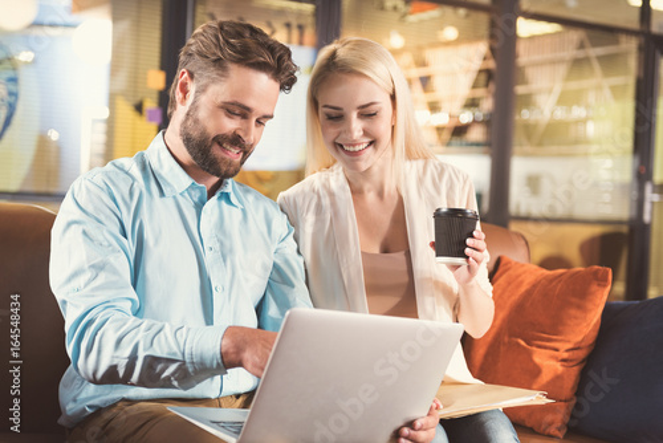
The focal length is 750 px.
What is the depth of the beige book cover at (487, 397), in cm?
160.9
